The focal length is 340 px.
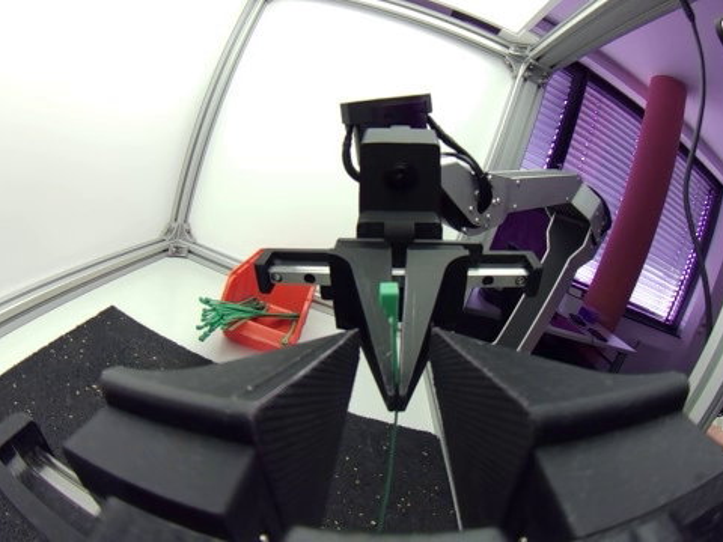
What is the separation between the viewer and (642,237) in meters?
1.64

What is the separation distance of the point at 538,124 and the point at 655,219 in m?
1.11

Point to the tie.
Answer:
(389, 301)

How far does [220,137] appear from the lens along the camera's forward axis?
2.534 feet

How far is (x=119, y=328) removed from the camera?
0.44m

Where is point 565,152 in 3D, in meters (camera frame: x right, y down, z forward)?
(1.500, -0.863, 2.091)

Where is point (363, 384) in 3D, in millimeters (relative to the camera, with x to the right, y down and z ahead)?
(1, 204, 590)

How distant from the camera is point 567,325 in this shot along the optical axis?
4.846 ft

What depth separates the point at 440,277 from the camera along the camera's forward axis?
171 mm

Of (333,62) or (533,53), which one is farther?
(333,62)

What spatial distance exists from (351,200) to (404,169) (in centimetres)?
57.9

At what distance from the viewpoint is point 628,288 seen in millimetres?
1738

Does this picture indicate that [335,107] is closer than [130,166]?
No

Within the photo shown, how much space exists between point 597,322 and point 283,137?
1.97 metres

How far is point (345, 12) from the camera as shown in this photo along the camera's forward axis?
668 mm

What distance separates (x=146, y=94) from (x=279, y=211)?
1.405ft

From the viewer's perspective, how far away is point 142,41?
1.366 feet

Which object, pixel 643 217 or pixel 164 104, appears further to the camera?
pixel 643 217
